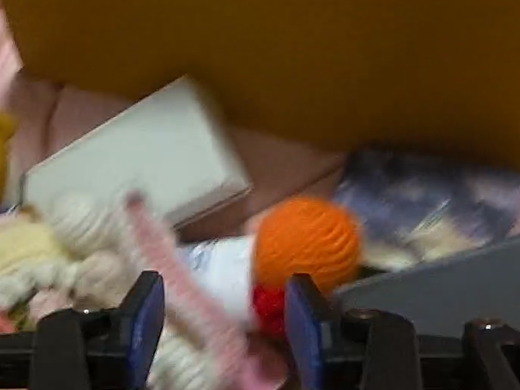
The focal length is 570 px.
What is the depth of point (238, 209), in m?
0.279
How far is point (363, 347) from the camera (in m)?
0.093
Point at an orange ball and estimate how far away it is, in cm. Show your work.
Pixel: (305, 235)
Endpoints: (255, 238), (360, 250)
Size in pixels = √((360 - 255)² + (250 - 238)²) = 106 px
Actual size ≈ 3.9 cm
Distance from the camera = focal length · actual size / size in pixels = 570 · 3.9 / 106 = 21.0 cm
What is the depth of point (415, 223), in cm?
22.6
